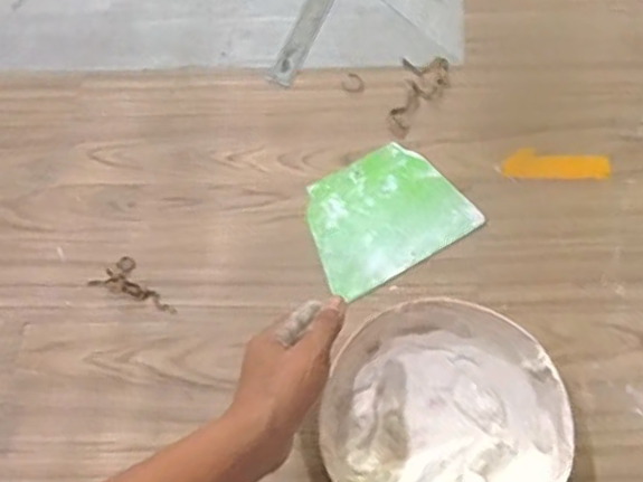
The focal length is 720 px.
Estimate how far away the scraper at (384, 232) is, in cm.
75.0
